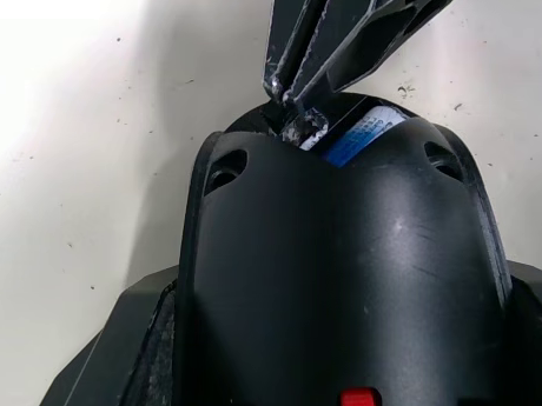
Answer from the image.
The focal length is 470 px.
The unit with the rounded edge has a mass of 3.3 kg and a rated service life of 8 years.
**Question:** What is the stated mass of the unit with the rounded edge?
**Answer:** 3.3 kg

**Question:** Let me know the depth of the point near (359,135). Reply in plain English.
**Answer:** In camera coordinates, the point near (359,135) has a depth of 88 millimeters.

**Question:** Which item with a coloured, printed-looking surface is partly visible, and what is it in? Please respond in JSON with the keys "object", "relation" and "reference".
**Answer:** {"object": "blue and white item", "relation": "in", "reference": "black casing"}

**Question:** Give me the direct distance from the point near (359,135) to the surface at (449,295). Reply in plain English.
**Answer:** Measured point to point, the point near (359,135) and the surface at (449,295) are 34 millimeters apart.

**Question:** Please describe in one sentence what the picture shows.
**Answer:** The picture shows a rounded black casing with a red part near the bottom edge and a blue and white item in its top opening, with dark angular jaws above it and a pale, speckled surface behind.

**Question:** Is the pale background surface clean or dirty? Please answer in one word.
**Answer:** Dirty

